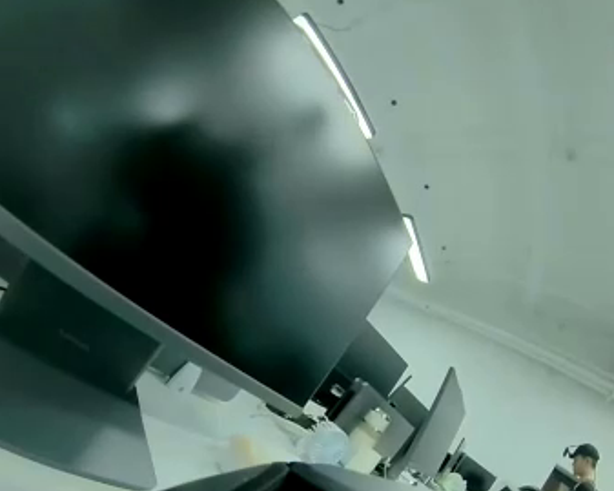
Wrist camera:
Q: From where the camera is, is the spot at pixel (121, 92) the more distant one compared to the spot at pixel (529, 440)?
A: no
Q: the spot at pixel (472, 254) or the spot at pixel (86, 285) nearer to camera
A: Of the spot at pixel (86, 285) and the spot at pixel (472, 254), the one nearer the lens is the spot at pixel (86, 285).
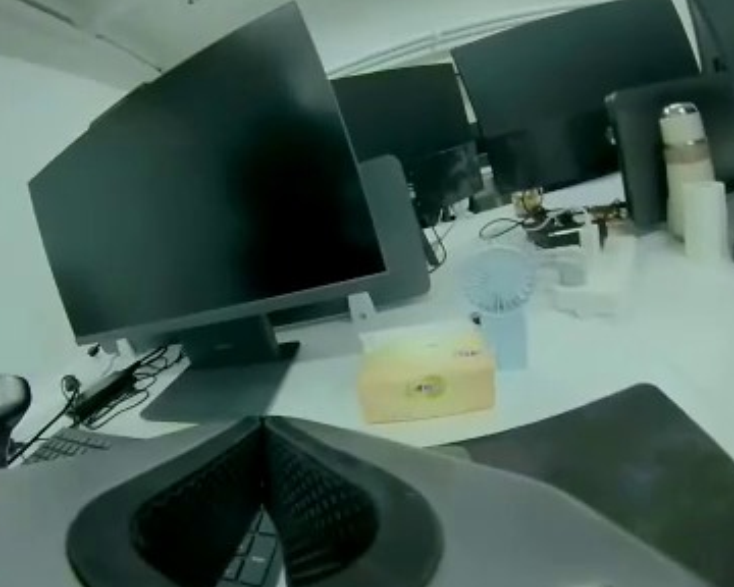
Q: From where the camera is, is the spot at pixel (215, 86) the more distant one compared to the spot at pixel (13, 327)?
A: no
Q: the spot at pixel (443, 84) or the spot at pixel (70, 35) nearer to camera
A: Of the spot at pixel (70, 35) and the spot at pixel (443, 84), the one nearer the lens is the spot at pixel (443, 84).
